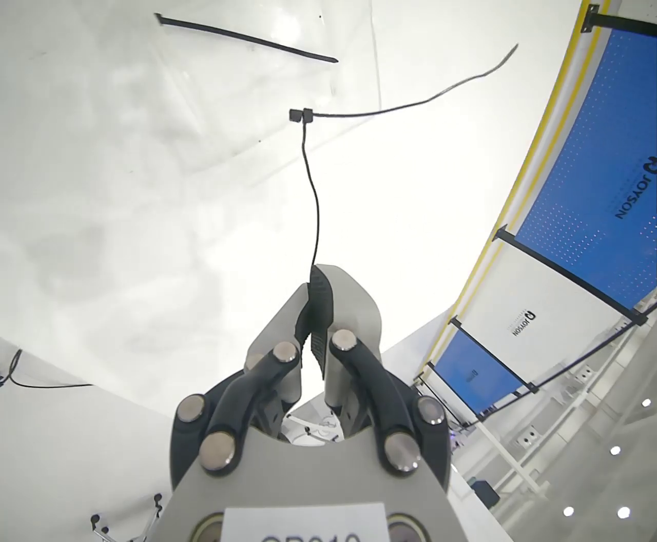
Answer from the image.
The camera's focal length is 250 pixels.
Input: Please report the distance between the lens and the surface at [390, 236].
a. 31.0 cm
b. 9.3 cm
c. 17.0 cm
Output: a
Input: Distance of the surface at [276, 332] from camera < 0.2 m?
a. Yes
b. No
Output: a
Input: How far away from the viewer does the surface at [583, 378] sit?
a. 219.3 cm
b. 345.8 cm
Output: b
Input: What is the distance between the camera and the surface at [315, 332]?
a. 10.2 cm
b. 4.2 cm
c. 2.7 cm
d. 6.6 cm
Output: a
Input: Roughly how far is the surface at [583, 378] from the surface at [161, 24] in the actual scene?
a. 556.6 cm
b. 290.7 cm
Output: a
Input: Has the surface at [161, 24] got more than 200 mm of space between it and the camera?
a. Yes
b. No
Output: b
